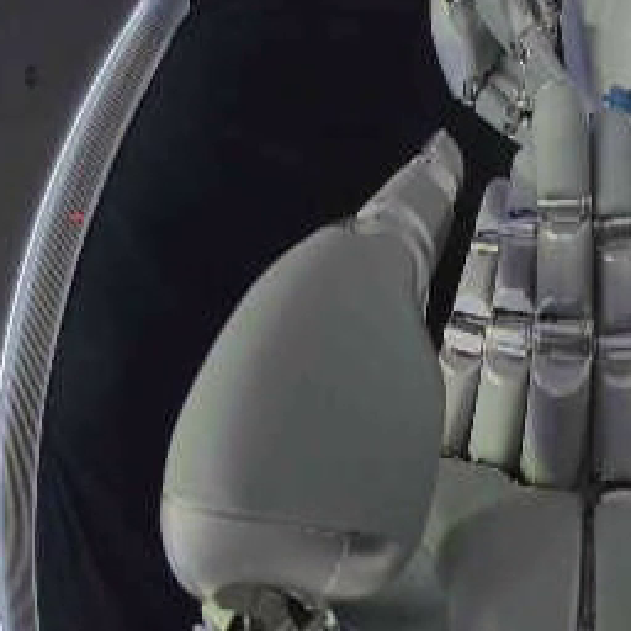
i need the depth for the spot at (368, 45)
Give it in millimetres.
738 mm
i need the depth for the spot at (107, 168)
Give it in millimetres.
1062 mm
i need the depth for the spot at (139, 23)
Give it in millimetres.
1163 mm
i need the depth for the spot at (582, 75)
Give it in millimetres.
221 mm
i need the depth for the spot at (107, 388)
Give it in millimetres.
859 mm
